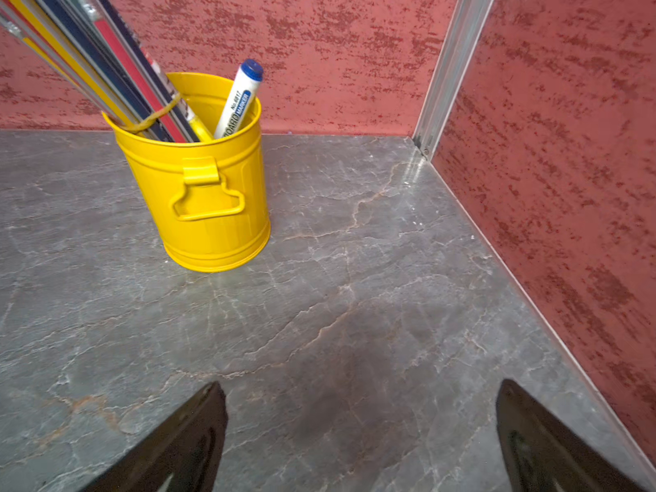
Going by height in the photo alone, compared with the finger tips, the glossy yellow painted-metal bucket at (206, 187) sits higher.
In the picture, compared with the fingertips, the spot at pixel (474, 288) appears higher.
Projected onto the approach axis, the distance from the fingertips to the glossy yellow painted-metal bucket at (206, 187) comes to 0.112 metres.
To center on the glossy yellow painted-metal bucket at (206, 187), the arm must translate left.
